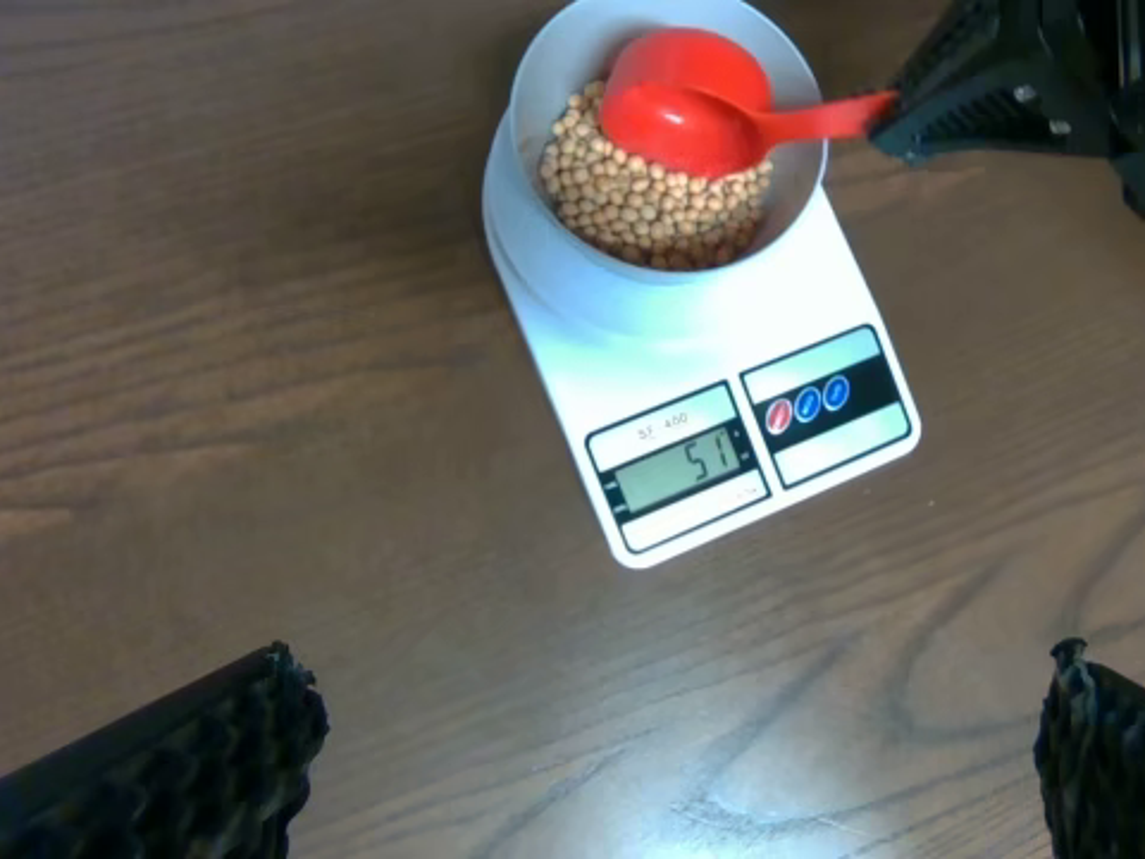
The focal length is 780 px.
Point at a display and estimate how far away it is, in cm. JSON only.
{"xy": [697, 461], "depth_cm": 33.8}
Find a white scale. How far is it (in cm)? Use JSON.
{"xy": [723, 380], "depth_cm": 34.0}
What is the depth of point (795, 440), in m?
0.35
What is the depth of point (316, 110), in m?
0.35
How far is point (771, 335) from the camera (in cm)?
34.5
